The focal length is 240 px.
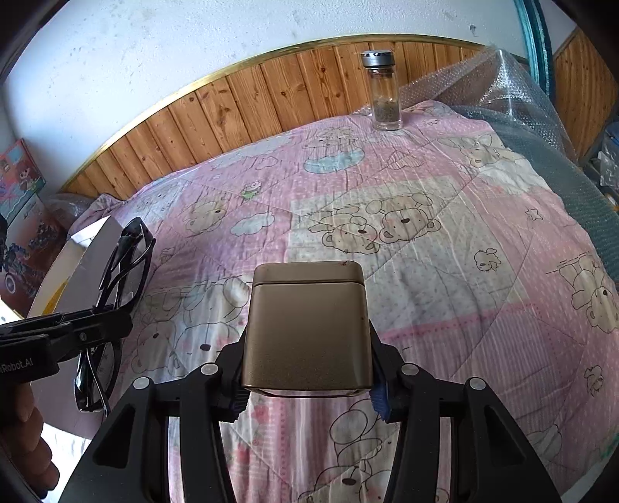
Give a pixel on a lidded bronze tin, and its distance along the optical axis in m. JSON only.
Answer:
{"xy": [306, 327], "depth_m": 0.086}

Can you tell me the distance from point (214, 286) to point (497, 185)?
0.418m

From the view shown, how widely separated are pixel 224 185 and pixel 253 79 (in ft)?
0.980

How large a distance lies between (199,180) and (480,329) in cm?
60.0

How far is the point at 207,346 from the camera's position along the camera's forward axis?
8.60 inches

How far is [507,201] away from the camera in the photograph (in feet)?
0.770

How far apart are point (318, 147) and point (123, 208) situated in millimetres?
672

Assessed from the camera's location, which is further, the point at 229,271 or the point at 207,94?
the point at 207,94

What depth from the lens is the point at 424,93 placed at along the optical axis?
0.464 meters

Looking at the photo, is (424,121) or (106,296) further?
(424,121)

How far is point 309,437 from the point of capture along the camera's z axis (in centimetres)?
14.5

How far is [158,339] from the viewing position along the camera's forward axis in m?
0.239

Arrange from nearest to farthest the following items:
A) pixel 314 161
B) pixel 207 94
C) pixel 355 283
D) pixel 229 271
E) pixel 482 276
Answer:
pixel 355 283, pixel 482 276, pixel 229 271, pixel 314 161, pixel 207 94

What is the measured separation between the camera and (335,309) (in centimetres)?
8.9

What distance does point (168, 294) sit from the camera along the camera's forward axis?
11.23 inches

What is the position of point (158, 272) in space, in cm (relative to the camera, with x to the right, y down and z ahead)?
(-24.0, 1.6, 32.4)

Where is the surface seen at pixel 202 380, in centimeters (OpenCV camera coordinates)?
(-3.7, 4.1, 7.0)

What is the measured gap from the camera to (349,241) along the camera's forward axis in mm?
260
